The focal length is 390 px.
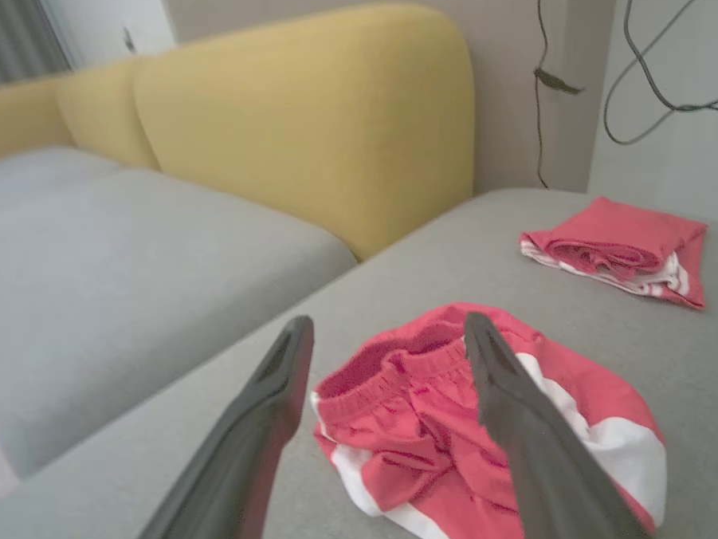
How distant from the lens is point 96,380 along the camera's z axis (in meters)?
0.490

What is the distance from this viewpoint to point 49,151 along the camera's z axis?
2.044m

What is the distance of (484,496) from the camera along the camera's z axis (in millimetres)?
216

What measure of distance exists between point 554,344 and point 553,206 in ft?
1.441

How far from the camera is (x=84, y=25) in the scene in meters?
2.270

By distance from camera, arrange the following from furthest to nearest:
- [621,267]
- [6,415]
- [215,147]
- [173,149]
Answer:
[173,149] → [215,147] → [6,415] → [621,267]

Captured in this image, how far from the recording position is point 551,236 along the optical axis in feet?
1.499

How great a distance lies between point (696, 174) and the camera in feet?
2.649

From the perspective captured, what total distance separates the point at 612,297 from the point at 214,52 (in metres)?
0.991

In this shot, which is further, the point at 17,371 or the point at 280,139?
the point at 280,139

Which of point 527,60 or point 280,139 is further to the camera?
point 280,139

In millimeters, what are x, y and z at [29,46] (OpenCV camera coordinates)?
(-2232, -1510, 2747)

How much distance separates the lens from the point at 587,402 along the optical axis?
0.235 metres

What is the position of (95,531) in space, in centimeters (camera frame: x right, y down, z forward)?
(-18.7, 18.5, 26.8)

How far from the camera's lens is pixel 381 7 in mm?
695

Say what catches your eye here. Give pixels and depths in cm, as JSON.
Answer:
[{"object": "garment", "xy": [466, 434], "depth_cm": 22.7}]

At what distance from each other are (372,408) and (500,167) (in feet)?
2.349

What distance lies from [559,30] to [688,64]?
319 mm
